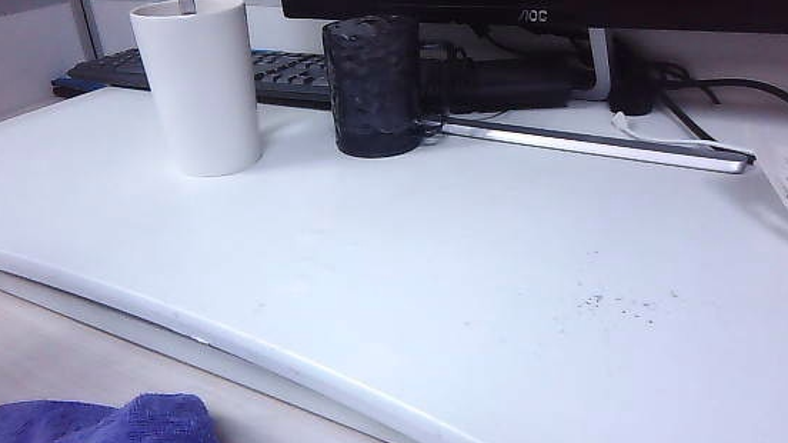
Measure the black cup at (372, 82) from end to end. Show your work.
Real span: about 10.7 cm
Opposite edges: (369, 16), (377, 156)
Apparent span = sqrt((377 - 369)^2 + (156 - 16)^2) = 140 px
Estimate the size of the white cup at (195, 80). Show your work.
Real span: about 12.1 cm
Opposite edges: (188, 14), (207, 175)
Apparent span = sqrt((207 - 188)^2 + (175 - 14)^2) = 162 px
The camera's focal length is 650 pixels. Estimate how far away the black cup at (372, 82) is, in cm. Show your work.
Depth = focal length * real span / apparent span = 650 * 10.7 / 140 = 49.7 cm
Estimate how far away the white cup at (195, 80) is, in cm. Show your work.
Depth = focal length * real span / apparent span = 650 * 12.1 / 162 = 48.5 cm
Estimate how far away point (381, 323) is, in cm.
32.5
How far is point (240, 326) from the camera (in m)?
0.332
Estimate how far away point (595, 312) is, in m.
0.321
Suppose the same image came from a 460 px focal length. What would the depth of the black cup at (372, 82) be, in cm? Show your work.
Depth = focal length * real span / apparent span = 460 * 10.7 / 140 = 35.2 cm
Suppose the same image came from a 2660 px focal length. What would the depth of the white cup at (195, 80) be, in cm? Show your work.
Depth = focal length * real span / apparent span = 2660 * 12.1 / 162 = 198.7 cm
